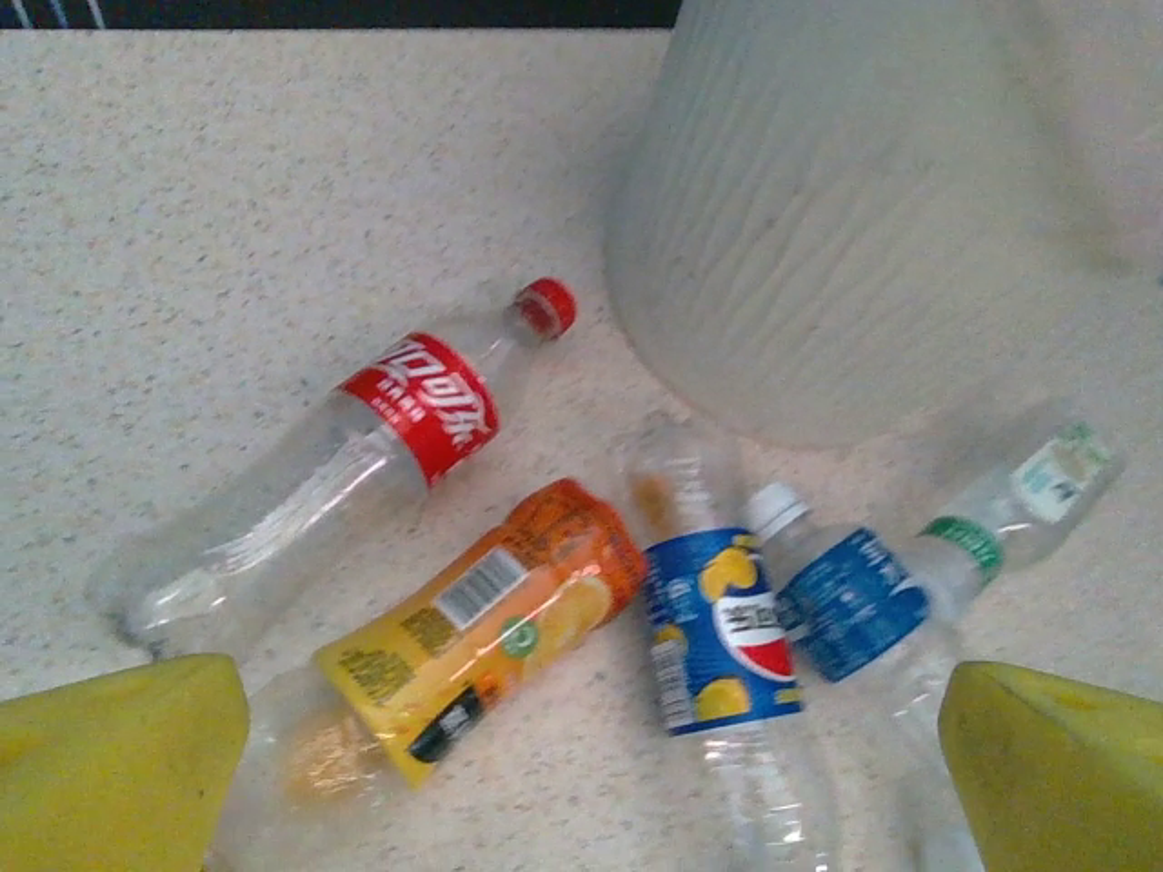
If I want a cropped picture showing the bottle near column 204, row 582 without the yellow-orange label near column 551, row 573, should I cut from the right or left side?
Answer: Right
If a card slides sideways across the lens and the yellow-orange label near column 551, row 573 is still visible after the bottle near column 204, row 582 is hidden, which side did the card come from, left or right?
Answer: Left
